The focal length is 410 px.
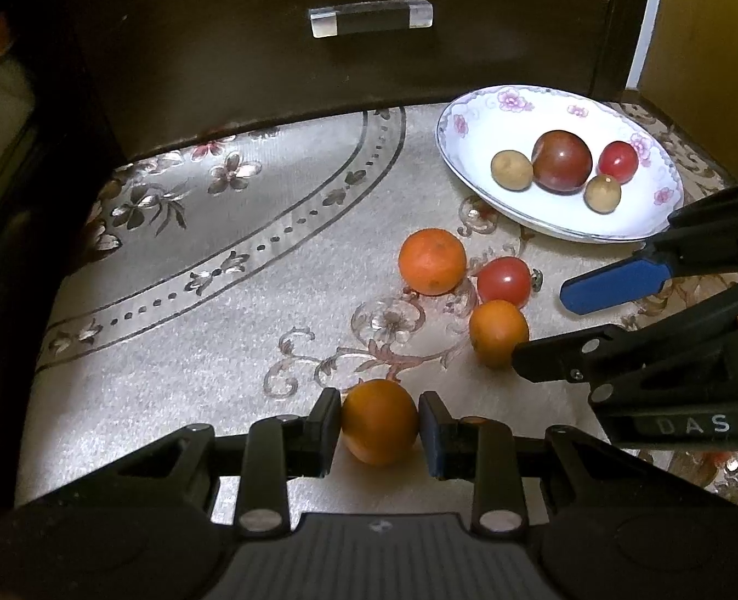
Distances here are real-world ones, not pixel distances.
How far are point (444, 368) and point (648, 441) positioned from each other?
0.369 feet

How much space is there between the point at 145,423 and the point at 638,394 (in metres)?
0.207

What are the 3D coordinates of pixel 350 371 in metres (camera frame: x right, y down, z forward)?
(-0.009, 0.034, 0.194)

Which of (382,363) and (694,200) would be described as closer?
(382,363)

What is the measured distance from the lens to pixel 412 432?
0.468 feet

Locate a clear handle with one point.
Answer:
(371, 17)

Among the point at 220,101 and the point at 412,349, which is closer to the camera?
the point at 412,349

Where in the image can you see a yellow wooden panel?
[733, 33]

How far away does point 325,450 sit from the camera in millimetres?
107

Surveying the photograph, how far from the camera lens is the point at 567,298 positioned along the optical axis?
0.180 metres

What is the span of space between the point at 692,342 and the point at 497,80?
0.315m

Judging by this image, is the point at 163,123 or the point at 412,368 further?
the point at 163,123

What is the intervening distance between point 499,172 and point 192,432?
231 millimetres

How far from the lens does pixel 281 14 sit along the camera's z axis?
0.242 m

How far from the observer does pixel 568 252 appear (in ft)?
0.758

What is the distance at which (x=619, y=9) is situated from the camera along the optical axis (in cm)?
25.1

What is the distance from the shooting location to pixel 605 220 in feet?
0.769

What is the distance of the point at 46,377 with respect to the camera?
0.624 ft

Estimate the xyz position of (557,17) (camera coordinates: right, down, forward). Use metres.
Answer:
(0.163, -0.248, 0.265)
